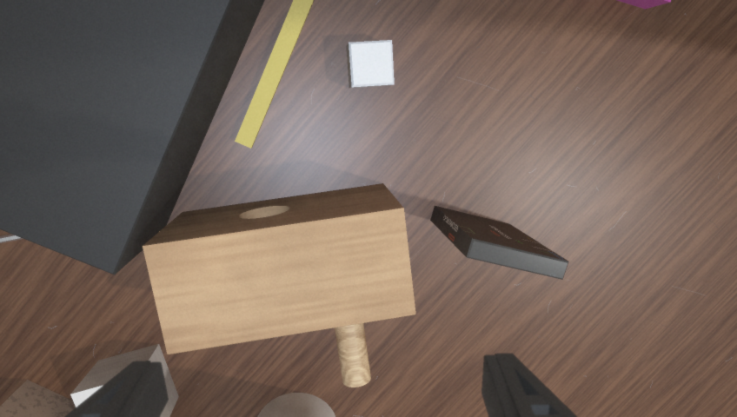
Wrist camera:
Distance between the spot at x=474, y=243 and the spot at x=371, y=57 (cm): 11 centimeters
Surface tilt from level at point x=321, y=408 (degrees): 84°
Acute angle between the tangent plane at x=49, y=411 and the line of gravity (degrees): 0°
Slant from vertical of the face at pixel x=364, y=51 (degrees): 90°
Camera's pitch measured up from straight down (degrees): 13°
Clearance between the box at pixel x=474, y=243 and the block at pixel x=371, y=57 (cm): 8 centimeters
